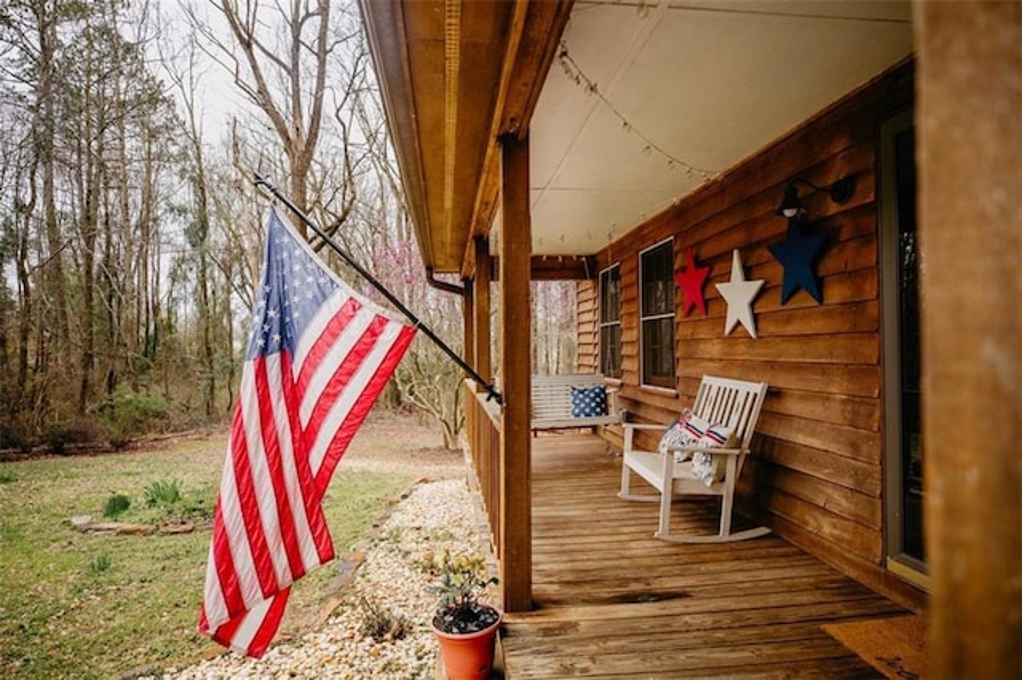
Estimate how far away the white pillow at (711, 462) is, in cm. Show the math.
Endpoints: (720, 425), (703, 483)
Physical size ≈ 38.6 cm
Size in pixels = √((720 - 703)² + (483 - 425)²) = 60 px
Focal length ≈ 540 px
Depth = focal length × physical size / size in pixels = 540 × 38.6 / 60 = 347.4 cm
